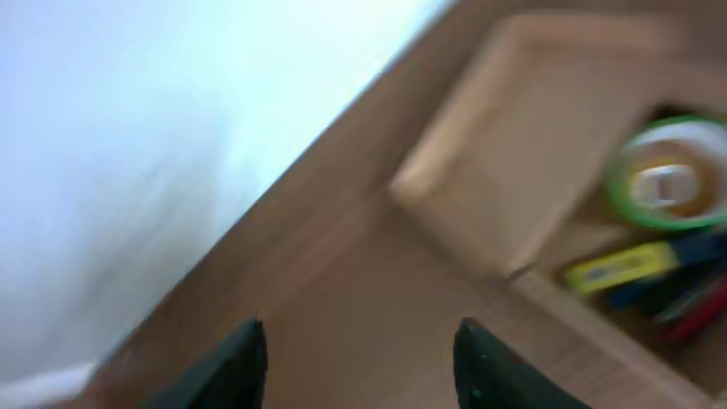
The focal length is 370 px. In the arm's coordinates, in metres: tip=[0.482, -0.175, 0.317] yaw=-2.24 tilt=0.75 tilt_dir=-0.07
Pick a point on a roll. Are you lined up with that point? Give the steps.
Roll: at (665, 183)
Where the gripper would land if lowered straight down: (509, 280)
Offset right in the image ≈ 0.135 m
Offset up in the image ≈ 0.089 m
Image right, in the arm's axes = (cos(yaw), sin(yaw)) = (cos(-2.24), sin(-2.24)) = (-0.620, -0.784)
Image up, in the arm's axes = (-sin(yaw), cos(yaw)) = (0.784, -0.620)
Move = offset right × image right + offset up × image up = 0.135 × (-0.620, -0.784) + 0.089 × (0.784, -0.620) = (-0.014, -0.161) m
New position = tip + move = (0.482, -0.175) + (-0.014, -0.161) = (0.468, -0.336) m
Distance to move = √((-0.014)² + (-0.161)²) = 0.162 m
Lined up (within 0.02 m)? 0.162 ≥ 0.02, so no
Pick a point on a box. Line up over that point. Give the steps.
Box: at (534, 149)
Where the gripper would land if lowered straight down: (509, 280)
Offset right in the image ≈ 0.034 m
Offset up in the image ≈ 0.117 m
Image right, in the arm's axes = (cos(yaw), sin(yaw)) = (cos(-2.24), sin(-2.24)) = (-0.620, -0.784)
Image up, in the arm's axes = (-sin(yaw), cos(yaw)) = (0.784, -0.620)
Move = offset right × image right + offset up × image up = 0.034 × (-0.620, -0.784) + 0.117 × (0.784, -0.620) = (0.071, -0.099) m
New position = tip + move = (0.482, -0.175) + (0.071, -0.099) = (0.553, -0.274) m
Distance to move = √(0.071² + (-0.099)²) = 0.122 m
Lined up before the move (within 0.02 m)? 0.122 ≥ 0.02, so no
